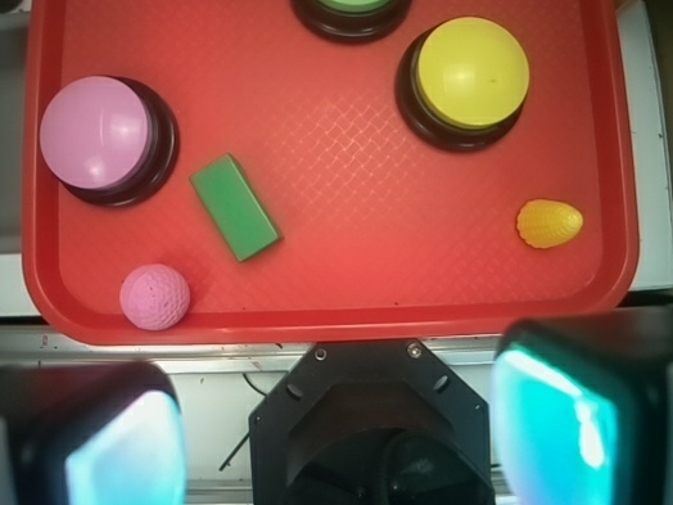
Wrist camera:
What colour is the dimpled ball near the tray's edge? The dimpled ball is pink.
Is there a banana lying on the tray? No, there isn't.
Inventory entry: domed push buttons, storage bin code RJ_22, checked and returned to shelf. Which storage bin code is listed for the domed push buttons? The listed storage bin code is RJ_22.
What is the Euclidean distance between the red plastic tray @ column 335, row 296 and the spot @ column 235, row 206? 0.09 meters.
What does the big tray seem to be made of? The tray seems to be made of plastic.
